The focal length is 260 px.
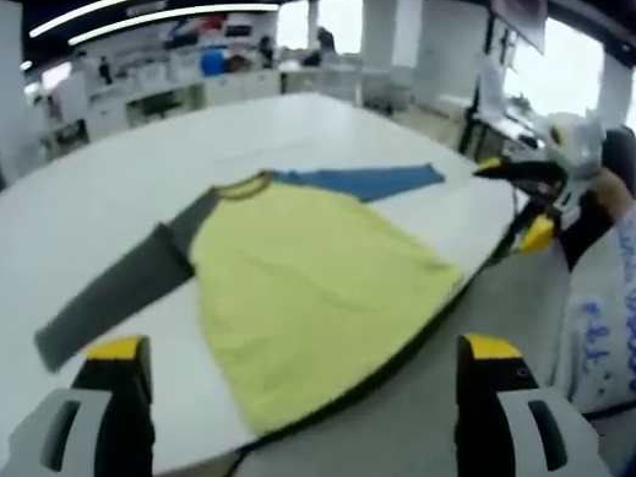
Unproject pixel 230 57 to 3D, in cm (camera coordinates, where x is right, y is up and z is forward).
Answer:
(-82.1, 176.2, 198.6)

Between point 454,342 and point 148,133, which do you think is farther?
point 148,133

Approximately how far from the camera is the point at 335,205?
0.497 meters

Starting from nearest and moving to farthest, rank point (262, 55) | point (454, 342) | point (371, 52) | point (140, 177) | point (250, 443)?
1. point (250, 443)
2. point (454, 342)
3. point (140, 177)
4. point (262, 55)
5. point (371, 52)

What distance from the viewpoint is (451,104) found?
194.7 centimetres

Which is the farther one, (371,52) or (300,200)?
(371,52)

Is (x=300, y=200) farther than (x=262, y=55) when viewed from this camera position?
No

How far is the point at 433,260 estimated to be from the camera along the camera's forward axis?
15.83 inches

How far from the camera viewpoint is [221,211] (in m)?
0.459

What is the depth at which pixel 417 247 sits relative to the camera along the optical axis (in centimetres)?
42.7

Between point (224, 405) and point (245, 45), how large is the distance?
6.329 m

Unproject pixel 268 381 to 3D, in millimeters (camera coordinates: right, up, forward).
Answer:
(-51, -155, 248)

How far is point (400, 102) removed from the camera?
3054mm

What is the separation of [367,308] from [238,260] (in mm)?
194

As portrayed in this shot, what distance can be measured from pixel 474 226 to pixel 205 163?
2.163 ft

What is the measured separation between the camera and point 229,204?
475 millimetres

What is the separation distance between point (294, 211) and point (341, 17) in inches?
229.68

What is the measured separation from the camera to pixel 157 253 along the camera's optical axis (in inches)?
14.44

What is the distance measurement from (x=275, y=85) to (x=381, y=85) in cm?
156.0

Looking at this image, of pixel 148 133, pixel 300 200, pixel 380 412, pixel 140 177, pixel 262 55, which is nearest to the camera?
pixel 380 412

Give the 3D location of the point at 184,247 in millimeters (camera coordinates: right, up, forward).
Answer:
(-212, -15, 378)

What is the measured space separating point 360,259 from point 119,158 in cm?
79.1

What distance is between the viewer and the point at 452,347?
0.984 feet
